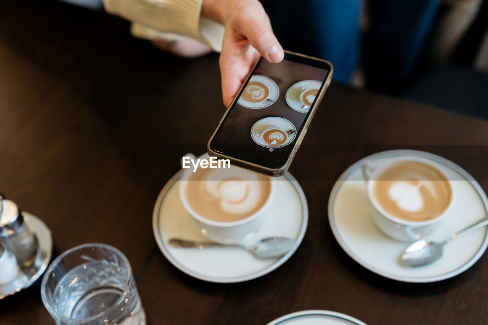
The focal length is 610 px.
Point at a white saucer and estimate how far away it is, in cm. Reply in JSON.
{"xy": [227, 258], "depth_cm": 58.9}
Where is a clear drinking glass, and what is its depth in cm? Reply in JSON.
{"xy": [92, 288], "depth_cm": 57.6}
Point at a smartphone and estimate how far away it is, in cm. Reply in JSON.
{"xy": [271, 113], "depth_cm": 56.4}
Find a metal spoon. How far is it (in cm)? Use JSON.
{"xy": [254, 248], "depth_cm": 58.7}
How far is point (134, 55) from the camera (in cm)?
80.2
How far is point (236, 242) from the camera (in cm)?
59.1
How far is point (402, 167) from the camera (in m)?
0.606
